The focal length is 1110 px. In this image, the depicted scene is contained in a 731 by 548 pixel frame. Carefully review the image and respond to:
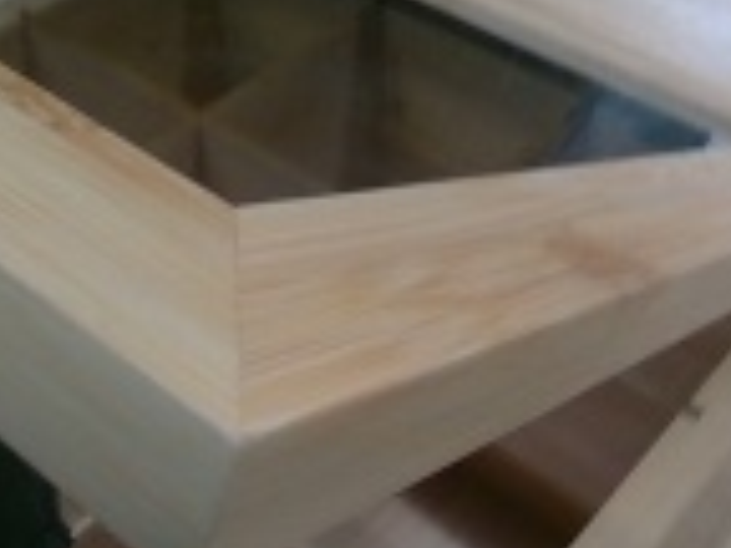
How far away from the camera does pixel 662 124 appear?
0.276 metres

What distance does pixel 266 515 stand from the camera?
3.05 inches

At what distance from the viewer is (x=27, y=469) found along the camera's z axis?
8.6 cm

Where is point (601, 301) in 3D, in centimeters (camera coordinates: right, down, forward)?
(2.4, 0.3, 11.2)

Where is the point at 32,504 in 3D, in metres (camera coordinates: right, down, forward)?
(-0.025, 0.018, 0.087)

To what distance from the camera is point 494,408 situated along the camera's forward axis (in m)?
0.101

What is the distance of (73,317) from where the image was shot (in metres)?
0.077

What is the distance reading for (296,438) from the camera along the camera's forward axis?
7.5 centimetres

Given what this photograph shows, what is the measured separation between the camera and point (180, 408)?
72mm

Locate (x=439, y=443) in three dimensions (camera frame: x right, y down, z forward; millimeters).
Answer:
(6, 14, 94)

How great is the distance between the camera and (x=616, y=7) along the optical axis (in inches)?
17.76

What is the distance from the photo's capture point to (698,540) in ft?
0.751
